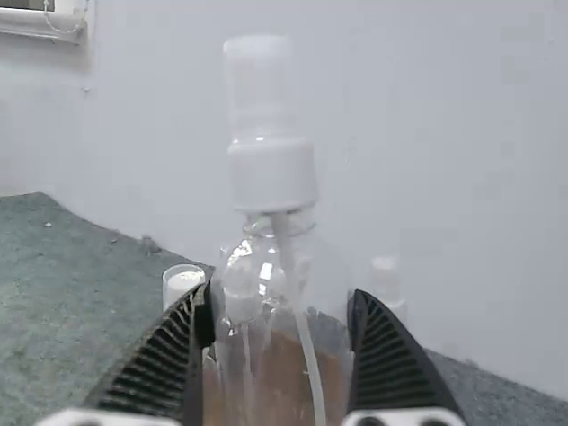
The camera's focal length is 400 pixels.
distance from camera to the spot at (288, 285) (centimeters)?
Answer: 11.3 centimeters.
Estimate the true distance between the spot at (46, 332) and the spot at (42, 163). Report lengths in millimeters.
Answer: It's about 365 millimeters.
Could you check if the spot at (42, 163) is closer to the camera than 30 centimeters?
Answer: no
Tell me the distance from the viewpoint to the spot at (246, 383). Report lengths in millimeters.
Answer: Roughly 121 millimeters.
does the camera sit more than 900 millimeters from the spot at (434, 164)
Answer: no
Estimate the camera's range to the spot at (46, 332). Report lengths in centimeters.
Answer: Roughly 36.0 centimeters from the viewpoint.
